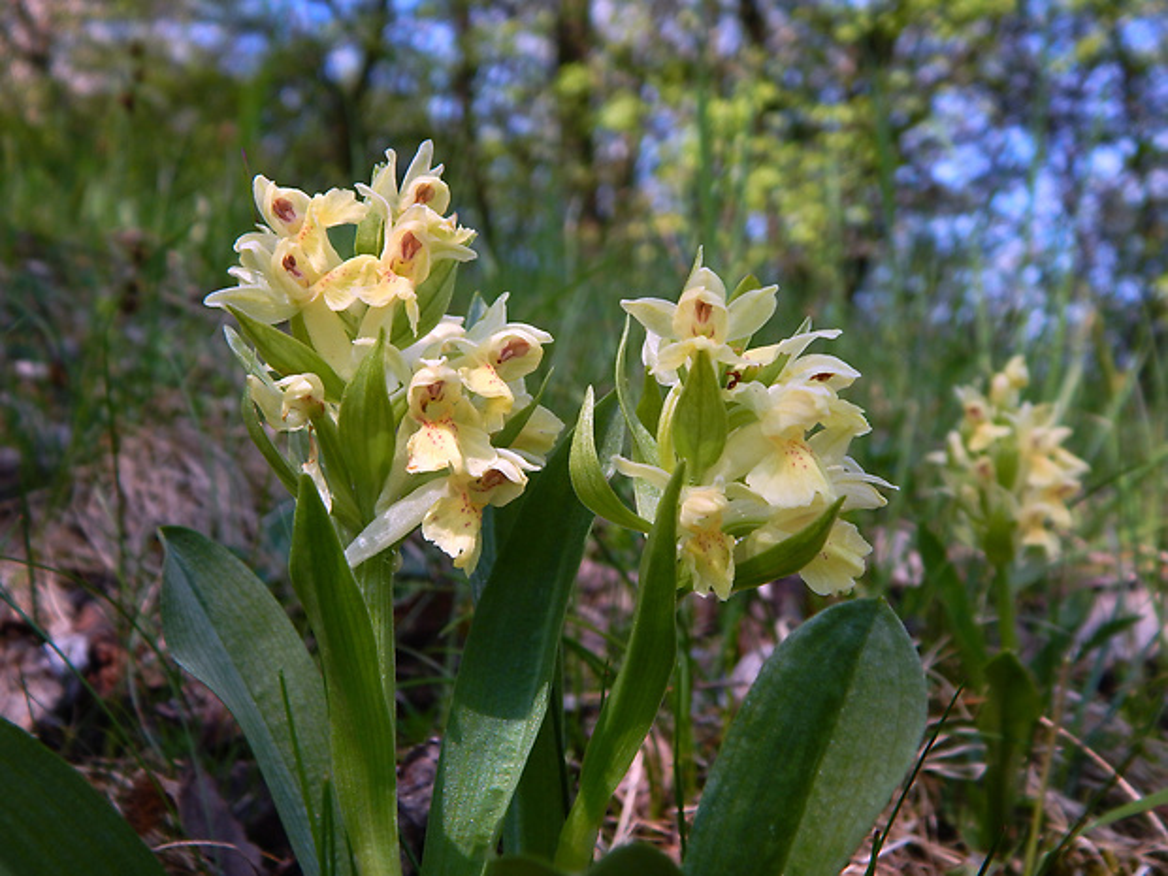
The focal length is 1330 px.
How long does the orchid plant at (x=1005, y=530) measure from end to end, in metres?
0.13 m.
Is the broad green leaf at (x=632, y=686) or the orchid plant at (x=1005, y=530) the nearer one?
The broad green leaf.
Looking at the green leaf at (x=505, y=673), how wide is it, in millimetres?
14 mm.
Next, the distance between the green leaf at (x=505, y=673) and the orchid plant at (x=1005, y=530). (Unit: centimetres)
18 cm.
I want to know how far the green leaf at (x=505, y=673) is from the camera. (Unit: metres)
0.21 m.
